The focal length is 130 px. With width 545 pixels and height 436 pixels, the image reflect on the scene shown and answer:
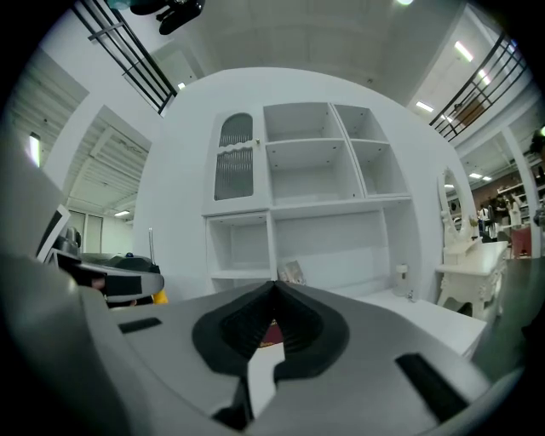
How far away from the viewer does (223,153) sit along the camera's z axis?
22.75 inches

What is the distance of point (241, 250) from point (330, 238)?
0.535 metres

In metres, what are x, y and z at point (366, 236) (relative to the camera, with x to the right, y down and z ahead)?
(0.565, 0.119, 0.691)

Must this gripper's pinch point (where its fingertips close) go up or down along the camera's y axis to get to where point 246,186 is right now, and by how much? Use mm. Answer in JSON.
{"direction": "up", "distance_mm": 185}

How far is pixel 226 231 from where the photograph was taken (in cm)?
68.8

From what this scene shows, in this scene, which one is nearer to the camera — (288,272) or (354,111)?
(288,272)

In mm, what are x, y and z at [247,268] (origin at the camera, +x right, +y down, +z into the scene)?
(-164, 303, 713)

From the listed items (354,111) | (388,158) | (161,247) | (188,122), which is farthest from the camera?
(188,122)

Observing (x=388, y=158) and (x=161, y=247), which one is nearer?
(x=388, y=158)

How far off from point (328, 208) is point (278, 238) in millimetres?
334

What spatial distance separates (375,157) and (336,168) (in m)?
0.287

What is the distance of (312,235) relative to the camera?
0.730m

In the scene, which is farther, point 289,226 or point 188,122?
point 188,122

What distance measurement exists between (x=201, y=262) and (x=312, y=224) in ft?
2.490

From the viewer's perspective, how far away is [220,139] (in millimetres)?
602

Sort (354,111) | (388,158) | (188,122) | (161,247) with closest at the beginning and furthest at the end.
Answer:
(388,158) < (354,111) < (161,247) < (188,122)

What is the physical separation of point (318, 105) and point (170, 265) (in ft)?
4.959

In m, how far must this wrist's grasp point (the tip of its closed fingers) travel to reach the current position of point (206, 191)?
0.566

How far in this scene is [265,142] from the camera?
1.856 ft

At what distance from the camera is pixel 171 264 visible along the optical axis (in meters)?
0.782

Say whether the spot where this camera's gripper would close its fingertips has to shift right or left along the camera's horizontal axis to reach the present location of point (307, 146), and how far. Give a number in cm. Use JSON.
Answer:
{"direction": "right", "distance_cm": 17.5}

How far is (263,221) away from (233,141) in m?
0.448

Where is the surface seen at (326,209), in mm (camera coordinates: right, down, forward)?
(248, -35, 592)

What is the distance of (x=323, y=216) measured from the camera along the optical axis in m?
0.741

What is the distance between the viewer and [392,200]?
48.0 centimetres

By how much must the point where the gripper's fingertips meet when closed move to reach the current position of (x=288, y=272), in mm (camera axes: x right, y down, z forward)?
(66, 203, 451)

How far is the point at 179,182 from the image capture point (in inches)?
34.76
